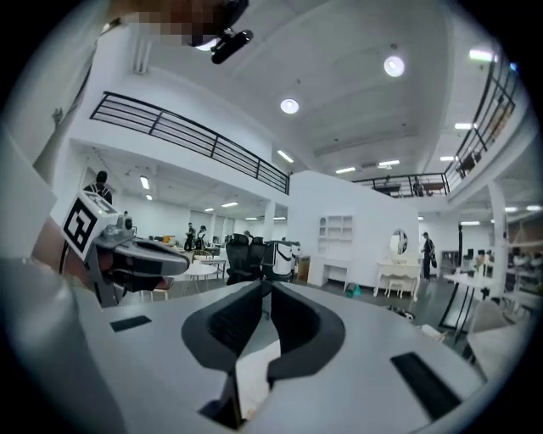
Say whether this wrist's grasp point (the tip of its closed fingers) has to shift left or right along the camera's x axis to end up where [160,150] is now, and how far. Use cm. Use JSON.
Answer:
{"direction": "left", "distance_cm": 211.5}

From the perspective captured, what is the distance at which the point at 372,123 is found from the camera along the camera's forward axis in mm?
3590

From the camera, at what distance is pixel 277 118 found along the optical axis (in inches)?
170.91

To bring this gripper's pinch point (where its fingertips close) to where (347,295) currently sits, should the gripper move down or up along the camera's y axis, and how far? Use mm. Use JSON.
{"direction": "down", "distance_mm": 1608}

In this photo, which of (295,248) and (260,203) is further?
(260,203)

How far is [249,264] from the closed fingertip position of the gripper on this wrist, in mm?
2007

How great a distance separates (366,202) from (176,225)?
27.925 feet

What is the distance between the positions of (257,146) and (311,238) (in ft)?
11.375

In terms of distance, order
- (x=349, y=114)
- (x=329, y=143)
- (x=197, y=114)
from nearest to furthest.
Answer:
(x=197, y=114), (x=349, y=114), (x=329, y=143)

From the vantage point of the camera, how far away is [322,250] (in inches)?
133.58

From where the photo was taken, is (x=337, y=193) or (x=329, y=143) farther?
(x=329, y=143)

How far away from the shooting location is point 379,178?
3764 mm

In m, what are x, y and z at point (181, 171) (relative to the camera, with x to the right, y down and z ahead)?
(-1.964, -1.057, 2.464)

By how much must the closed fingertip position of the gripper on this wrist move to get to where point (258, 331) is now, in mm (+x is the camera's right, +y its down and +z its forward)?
(-118, 1257, 1080)

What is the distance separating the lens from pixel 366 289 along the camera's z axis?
2456mm

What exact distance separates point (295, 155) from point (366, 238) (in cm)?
431.6

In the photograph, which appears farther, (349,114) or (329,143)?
(329,143)

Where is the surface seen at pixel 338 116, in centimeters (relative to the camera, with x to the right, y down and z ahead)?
(271.9, -398.6, 384.3)

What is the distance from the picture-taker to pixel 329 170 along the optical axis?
7.274 meters

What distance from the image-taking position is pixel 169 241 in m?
5.752

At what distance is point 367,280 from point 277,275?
224.5 cm

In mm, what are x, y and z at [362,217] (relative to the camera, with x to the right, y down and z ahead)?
(2382, -27, 2842)

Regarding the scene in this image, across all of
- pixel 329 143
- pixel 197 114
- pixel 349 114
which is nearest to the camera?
pixel 197 114

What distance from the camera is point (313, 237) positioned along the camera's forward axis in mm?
3652

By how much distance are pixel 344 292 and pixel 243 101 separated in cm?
619.3

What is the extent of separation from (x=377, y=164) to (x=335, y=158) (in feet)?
7.990

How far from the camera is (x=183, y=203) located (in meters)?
5.954
